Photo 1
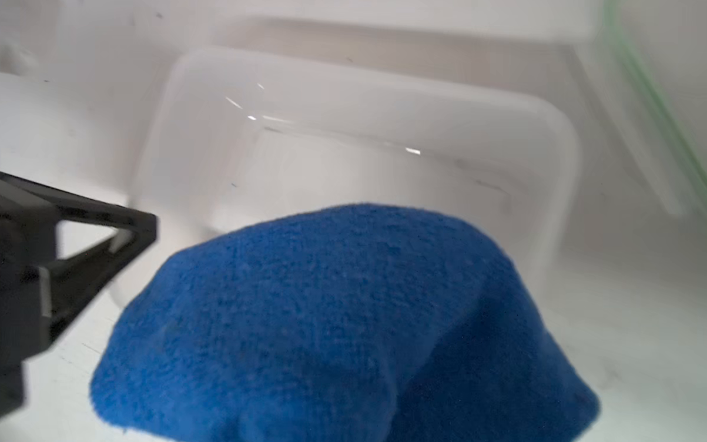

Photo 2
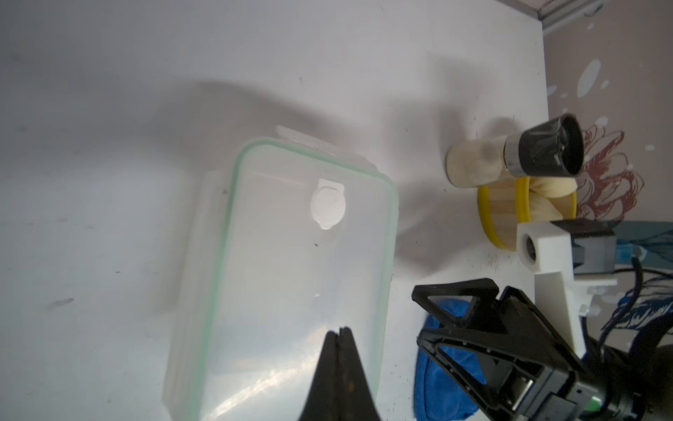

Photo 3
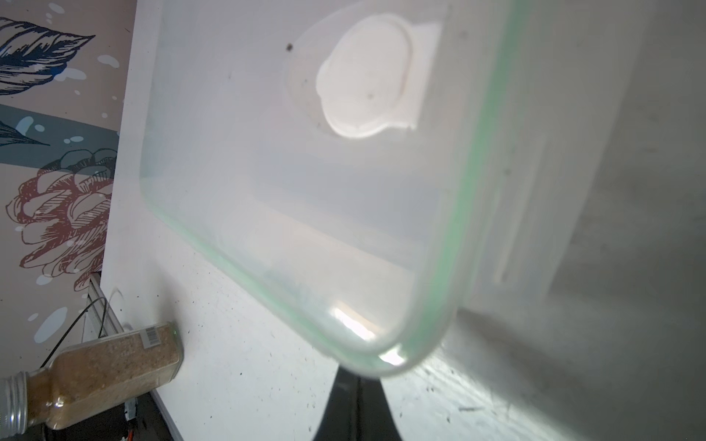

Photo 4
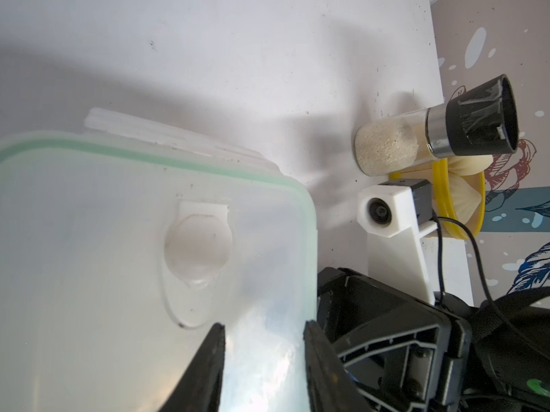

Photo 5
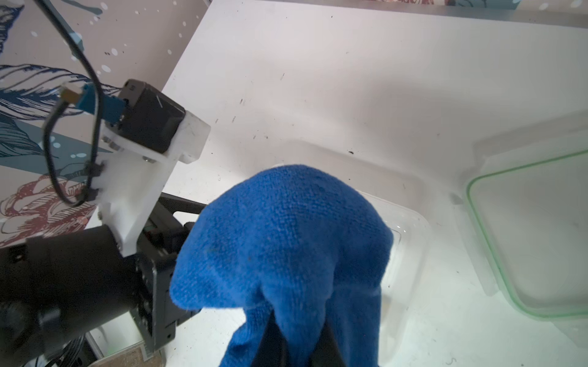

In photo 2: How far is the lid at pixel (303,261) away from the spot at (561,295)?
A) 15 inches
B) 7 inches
B)
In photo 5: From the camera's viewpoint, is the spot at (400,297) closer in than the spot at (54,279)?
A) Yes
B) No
B)
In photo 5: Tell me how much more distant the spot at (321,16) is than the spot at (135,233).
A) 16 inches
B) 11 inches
B)
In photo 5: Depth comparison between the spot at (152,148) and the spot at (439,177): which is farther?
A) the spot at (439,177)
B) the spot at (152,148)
A)
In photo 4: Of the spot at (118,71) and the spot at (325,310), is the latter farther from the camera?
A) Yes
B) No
A)
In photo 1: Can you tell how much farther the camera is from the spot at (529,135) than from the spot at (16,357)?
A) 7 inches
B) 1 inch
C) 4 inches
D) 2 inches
C)
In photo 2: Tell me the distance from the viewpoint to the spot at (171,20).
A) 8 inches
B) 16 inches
A)
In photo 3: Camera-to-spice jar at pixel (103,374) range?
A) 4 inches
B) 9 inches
B)
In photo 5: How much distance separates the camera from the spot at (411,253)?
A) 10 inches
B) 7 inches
A)
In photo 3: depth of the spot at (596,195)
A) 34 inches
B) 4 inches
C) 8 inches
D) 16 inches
B)
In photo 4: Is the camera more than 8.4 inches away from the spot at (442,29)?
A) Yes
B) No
A)
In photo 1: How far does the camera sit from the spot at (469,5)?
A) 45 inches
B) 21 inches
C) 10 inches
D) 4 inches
C)
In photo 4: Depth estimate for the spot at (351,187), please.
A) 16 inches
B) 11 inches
B)
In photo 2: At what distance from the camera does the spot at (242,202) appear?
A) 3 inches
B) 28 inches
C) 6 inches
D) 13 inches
C)
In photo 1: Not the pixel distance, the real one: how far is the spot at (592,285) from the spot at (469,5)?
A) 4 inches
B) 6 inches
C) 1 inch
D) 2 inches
B)
